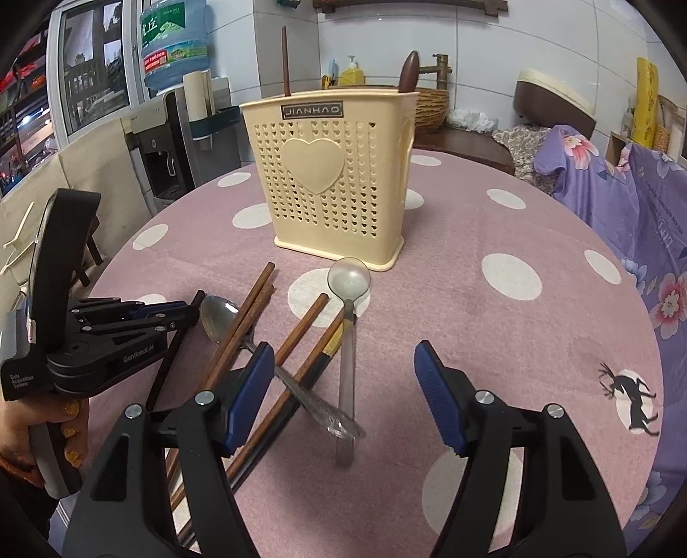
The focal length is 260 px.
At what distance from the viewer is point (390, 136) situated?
0.510 feet

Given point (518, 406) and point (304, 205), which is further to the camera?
point (304, 205)

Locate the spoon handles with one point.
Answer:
(345, 378)

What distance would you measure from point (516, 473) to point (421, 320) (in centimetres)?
13.7

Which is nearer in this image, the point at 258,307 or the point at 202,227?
the point at 258,307

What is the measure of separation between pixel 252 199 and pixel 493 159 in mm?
550

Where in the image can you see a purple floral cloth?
(635, 201)

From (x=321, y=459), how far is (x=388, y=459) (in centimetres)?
3.8

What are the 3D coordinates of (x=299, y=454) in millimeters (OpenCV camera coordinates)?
(-26, 104, 128)

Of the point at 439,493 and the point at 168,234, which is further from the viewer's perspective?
the point at 168,234

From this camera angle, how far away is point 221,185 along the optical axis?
44.5cm

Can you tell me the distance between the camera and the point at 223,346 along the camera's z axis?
17.8cm

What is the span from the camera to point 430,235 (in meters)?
0.280

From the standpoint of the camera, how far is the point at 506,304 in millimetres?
201

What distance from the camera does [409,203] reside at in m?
0.337

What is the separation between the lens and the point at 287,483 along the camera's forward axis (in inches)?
4.47

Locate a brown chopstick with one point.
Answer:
(285, 59)

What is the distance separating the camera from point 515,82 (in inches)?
24.21

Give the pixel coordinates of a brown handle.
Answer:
(409, 71)

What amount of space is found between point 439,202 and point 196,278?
1.049ft

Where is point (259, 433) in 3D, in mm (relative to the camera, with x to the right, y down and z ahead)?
(-51, 95, 134)
